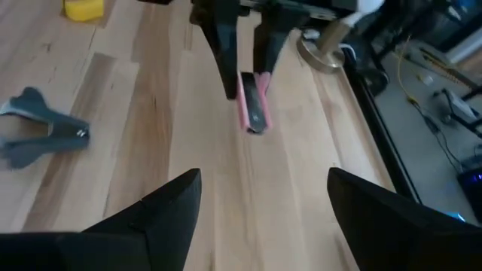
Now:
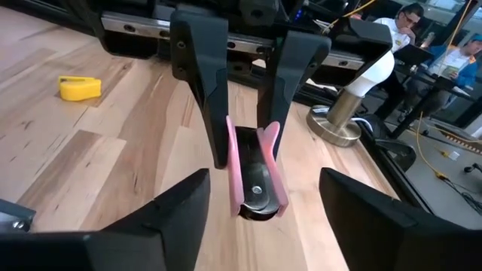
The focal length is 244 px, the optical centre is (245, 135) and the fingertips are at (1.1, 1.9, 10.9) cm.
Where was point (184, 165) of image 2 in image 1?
[191, 86]
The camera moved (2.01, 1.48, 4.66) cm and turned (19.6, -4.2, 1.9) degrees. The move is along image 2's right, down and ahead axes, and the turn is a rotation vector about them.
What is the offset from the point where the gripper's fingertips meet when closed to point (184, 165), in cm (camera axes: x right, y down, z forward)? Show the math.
Match in image 1: (191, 86)
Lens distortion: small
Corrected for the turn = (191, 86) rotated by (-19.6, 4.2, -1.9) degrees = (210, 172)
Disparity in x = 210 − 184 = 26 px
Pixels from centre = 210 − 245 = -35 px
Depth = (focal length × move right − pixels from centre × move ahead) / disparity = (244 × 2.01 − (-35) × 4.66) / 26 = (490.44 − (-163.1)) / 26 = 653.54 / 26 = 25.1 cm
Right of the camera = (x − centre x) × depth / focal length = (184 − 245) × 25.1 / 244 = -6.3 cm
Down from the camera = (y − centre y) × depth / focal length = (165 − 135) × 25.1 / 244 = 3.1 cm
From the fingertips = (right, down, depth) − fingertips = (-6.3, 3.1, 25.1) − (1.1, 1.9, 10.9) = (-7.4, 1.2, 14.2) cm
Between the fingers? no
